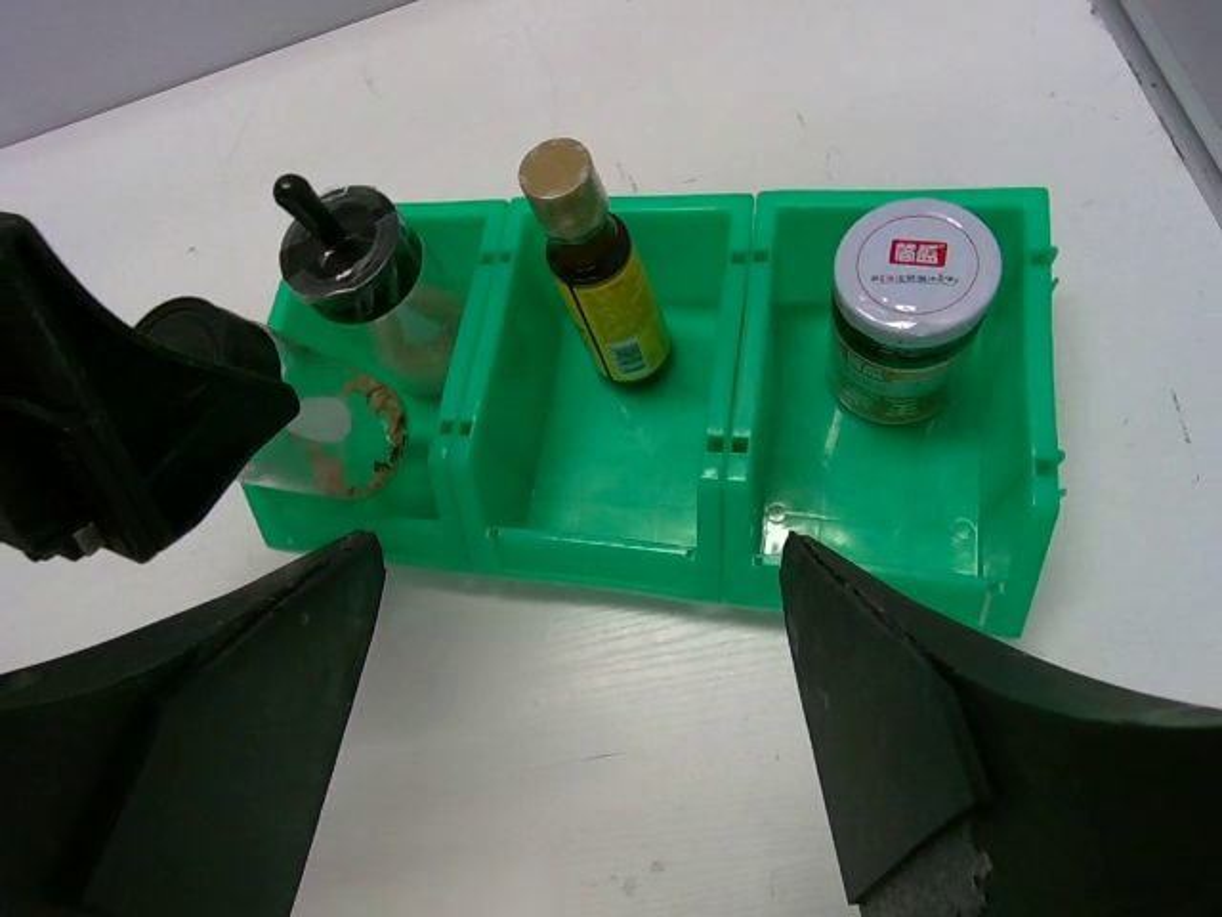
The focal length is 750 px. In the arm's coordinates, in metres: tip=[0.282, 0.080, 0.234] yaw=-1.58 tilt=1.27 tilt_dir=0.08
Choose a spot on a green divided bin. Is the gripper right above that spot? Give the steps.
Green divided bin: at (944, 505)
Where the gripper would land: (719, 674)
Offset right in the image ≈ 0.108 m
Offset up in the image ≈ 0.073 m
Image right, in the arm's axes = (cos(yaw), sin(yaw)) = (cos(-1.58), sin(-1.58)) = (-0.009, -1.000)
Image up, in the arm's axes = (-sin(yaw), cos(yaw)) = (1.000, -0.009)
Move = offset right · image right + offset up · image up = 0.108 · (-0.009, -1.000) + 0.073 · (1.000, -0.009) = (0.072, -0.109) m
Target = tip + move = (0.282, 0.080) + (0.072, -0.109) = (0.354, -0.029) m
Distance to move = √(0.072² + (-0.109)²) = 0.131 m
Lined up (within 0.02 m)? 0.131 ≥ 0.02, so no
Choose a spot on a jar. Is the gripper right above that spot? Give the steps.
Jar: at (919, 262)
Where the gripper would land: (719, 674)
Offset right in the image ≈ 0.096 m
Offset up in the image ≈ 0.140 m
Image right, in the arm's axes = (cos(yaw), sin(yaw)) = (cos(-1.58), sin(-1.58)) = (-0.009, -1.000)
Image up, in the arm's axes = (-sin(yaw), cos(yaw)) = (1.000, -0.009)
Move = offset right · image right + offset up · image up = 0.096 · (-0.009, -1.000) + 0.140 · (1.000, -0.009) = (0.139, -0.097) m
Target = tip + move = (0.282, 0.080) + (0.139, -0.097) = (0.421, -0.017) m
Distance to move = √(0.139² + (-0.097)²) = 0.169 m
Lined up (within 0.02 m)? 0.169 ≥ 0.02, so no
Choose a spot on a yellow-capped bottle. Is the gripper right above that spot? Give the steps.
Yellow-capped bottle: at (592, 253)
Where the gripper would land: (719, 674)
Offset right in the image ≈ -0.029 m
Offset up in the image ≈ 0.152 m
Image right, in the arm's axes = (cos(yaw), sin(yaw)) = (cos(-1.58), sin(-1.58)) = (-0.009, -1.000)
Image up, in the arm's axes = (-sin(yaw), cos(yaw)) = (1.000, -0.009)
Move = offset right · image right + offset up · image up = -0.029 · (-0.009, -1.000) + 0.152 · (1.000, -0.009) = (0.152, 0.028) m
Target = tip + move = (0.282, 0.080) + (0.152, 0.028) = (0.434, 0.108) m
Distance to move = √(0.152² + 0.028²) = 0.155 m
Lined up (within 0.02 m)? 0.155 ≥ 0.02, so no
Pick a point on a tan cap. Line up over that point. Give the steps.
Tan cap: at (558, 176)
Where the gripper would land: (719, 674)
Offset right in the image ≈ -0.031 m
Offset up in the image ≈ 0.158 m
Image right, in the arm's axes = (cos(yaw), sin(yaw)) = (cos(-1.58), sin(-1.58)) = (-0.009, -1.000)
Image up, in the arm's axes = (-sin(yaw), cos(yaw)) = (1.000, -0.009)
Move = offset right · image right + offset up · image up = -0.031 · (-0.009, -1.000) + 0.158 · (1.000, -0.009) = (0.158, 0.030) m
Target = tip + move = (0.282, 0.080) + (0.158, 0.030) = (0.440, 0.110) m
Distance to move = √(0.158² + 0.030²) = 0.161 m
Lined up to begin with (within 0.02 m)? 0.161 ≥ 0.02, so no
